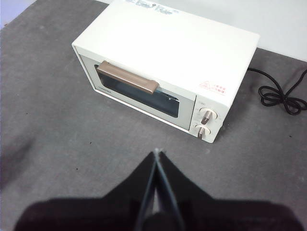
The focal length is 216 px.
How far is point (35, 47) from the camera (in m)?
0.75
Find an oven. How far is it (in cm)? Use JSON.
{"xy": [168, 72], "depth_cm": 42.2}
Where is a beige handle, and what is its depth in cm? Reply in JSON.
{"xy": [127, 78], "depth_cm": 43.8}
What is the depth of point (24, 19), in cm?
83.0
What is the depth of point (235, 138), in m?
0.57
